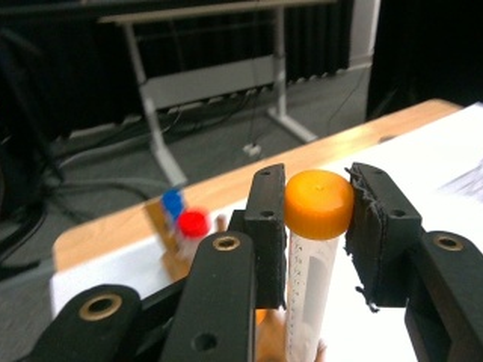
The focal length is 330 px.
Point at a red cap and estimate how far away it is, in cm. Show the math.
Location: (192, 223)
Endpoints: (177, 223), (209, 223)
Size in pixels = 209 - 177 = 32 px
True size ~ 2.0 cm
Distance from the camera = focal length * true size / size in pixels = 330 * 2.0 / 32 = 20.6 cm
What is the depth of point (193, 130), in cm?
191.1
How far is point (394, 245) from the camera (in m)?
0.07
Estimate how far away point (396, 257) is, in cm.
7.5
